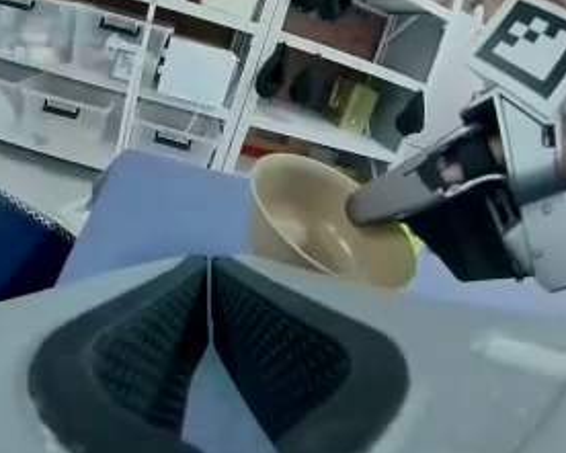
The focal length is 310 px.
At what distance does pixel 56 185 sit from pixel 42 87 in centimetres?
48.9

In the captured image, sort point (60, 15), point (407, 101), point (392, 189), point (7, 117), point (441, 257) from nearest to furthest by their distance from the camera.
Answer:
point (392, 189)
point (441, 257)
point (60, 15)
point (7, 117)
point (407, 101)

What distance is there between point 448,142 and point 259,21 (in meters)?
1.269

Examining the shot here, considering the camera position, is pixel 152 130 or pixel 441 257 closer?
pixel 441 257

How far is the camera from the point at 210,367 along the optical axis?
0.195m

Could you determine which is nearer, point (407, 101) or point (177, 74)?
point (177, 74)

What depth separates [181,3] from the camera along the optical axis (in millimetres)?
997

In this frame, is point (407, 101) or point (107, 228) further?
point (407, 101)

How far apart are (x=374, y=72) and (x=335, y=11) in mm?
400

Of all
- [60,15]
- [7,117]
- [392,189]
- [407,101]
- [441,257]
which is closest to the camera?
[392,189]

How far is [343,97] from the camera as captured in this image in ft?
6.050

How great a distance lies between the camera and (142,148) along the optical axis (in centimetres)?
125.4

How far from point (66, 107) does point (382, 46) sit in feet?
6.694

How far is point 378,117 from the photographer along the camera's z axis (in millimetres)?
1937

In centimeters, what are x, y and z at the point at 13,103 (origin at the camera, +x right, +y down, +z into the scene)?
(-119.8, -46.0, 97.6)

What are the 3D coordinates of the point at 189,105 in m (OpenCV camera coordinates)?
(-0.395, -0.507, 1.217)

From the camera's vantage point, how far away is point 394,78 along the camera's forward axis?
4.942 feet

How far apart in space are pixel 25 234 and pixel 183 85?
106.8 centimetres

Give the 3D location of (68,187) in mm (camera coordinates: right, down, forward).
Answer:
(-1021, -124, 1284)

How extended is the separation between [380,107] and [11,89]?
6.869 ft

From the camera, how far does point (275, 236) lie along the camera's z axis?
175 mm

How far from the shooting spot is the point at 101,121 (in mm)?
1172

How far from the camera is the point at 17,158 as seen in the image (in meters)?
1.213
